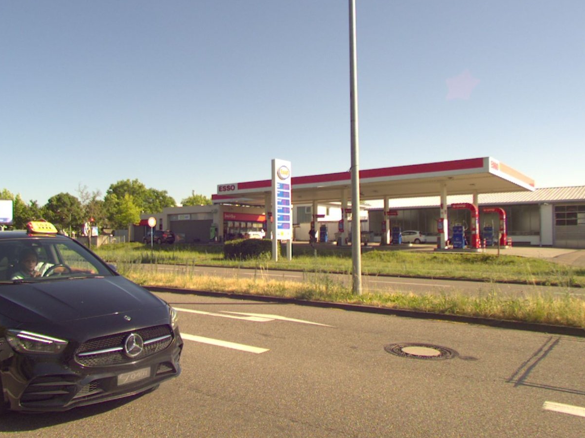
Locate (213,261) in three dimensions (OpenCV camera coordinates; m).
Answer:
(-5.46, 2.88, 33.23)

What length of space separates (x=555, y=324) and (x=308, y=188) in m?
32.7

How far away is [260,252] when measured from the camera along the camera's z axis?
32.0m

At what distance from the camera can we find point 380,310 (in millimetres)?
8994

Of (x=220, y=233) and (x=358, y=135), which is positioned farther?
(x=220, y=233)

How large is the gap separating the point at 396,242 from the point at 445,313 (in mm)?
40744

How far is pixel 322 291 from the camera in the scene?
10.3 metres

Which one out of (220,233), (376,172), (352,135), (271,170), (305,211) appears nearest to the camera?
(352,135)

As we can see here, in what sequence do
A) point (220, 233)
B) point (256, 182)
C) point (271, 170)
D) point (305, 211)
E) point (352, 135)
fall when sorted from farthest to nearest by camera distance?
point (305, 211)
point (220, 233)
point (256, 182)
point (271, 170)
point (352, 135)

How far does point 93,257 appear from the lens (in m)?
5.32

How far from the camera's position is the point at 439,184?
40034 mm

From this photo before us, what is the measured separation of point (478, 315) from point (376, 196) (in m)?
41.5

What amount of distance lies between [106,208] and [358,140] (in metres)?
72.3

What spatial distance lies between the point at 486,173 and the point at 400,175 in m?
5.32

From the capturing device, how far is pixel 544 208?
5261cm

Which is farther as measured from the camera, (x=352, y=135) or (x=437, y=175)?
(x=437, y=175)

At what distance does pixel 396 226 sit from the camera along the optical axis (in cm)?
4893

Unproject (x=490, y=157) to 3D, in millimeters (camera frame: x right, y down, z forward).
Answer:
(12330, -3813, 33111)

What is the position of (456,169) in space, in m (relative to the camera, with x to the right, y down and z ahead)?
(10.51, -3.16, 33.90)

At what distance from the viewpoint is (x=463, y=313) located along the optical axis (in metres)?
8.54

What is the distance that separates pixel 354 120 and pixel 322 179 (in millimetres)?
29225

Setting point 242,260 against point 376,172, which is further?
point 376,172

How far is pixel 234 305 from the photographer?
386 inches
